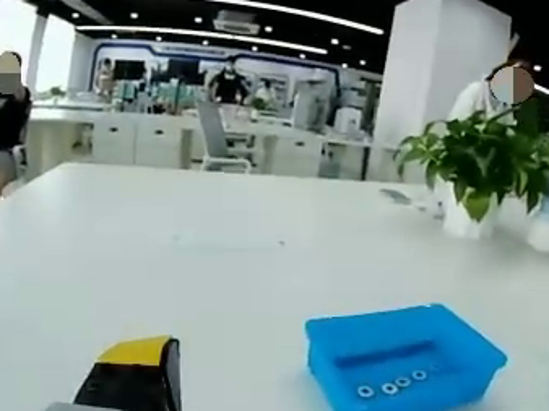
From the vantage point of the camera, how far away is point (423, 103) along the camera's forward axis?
274.4 centimetres

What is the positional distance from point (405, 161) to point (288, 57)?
178.30 inches

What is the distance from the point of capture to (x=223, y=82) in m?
5.02

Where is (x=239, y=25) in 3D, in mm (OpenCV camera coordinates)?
(-663, -2623, 4617)

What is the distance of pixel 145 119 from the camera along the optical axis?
2491 millimetres

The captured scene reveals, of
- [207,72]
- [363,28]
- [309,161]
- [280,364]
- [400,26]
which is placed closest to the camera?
[280,364]

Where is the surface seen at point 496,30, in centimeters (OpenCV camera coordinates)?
(205.8, -173.2, 248.9)

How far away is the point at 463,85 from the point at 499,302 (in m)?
2.90

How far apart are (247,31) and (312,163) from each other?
2950 millimetres

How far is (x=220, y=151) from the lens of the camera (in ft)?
7.00

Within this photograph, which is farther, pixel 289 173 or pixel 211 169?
pixel 289 173

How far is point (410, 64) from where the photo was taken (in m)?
2.96

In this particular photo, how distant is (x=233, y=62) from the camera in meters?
4.80

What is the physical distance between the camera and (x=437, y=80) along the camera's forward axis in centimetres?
266.1

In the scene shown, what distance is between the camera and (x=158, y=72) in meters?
5.02

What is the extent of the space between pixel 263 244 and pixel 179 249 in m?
0.16

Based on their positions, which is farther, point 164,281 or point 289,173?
point 289,173

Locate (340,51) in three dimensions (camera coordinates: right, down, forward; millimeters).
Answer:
(900, -2320, 4725)

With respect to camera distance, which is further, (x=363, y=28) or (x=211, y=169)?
(x=363, y=28)

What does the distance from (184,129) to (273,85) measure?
2.68 meters

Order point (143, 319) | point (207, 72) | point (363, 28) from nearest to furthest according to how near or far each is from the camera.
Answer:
point (143, 319) → point (363, 28) → point (207, 72)

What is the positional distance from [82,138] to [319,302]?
2958 millimetres

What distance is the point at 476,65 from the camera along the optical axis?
8.556 feet
